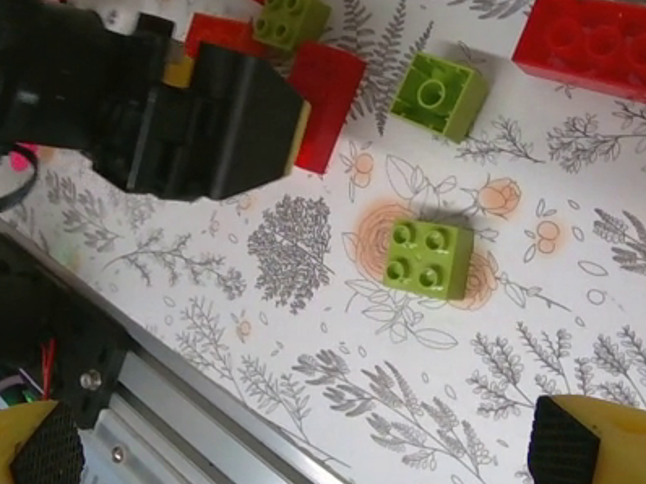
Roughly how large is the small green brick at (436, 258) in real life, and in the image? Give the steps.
Physical size: about 3.7 cm
Endpoints: (386, 251), (469, 264)
Size in pixels = sqrt((469 - 386)^2 + (264 - 251)^2) = 84 px
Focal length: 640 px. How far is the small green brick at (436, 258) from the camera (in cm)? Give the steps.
Depth = focal length * physical size / size in pixels = 640 * 3.7 / 84 = 28.2 cm
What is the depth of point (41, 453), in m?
0.080
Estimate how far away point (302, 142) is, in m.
0.327
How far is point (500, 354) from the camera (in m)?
0.269
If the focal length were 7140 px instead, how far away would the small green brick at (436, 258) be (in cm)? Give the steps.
Depth = focal length * physical size / size in pixels = 7140 * 3.7 / 84 = 314.5 cm
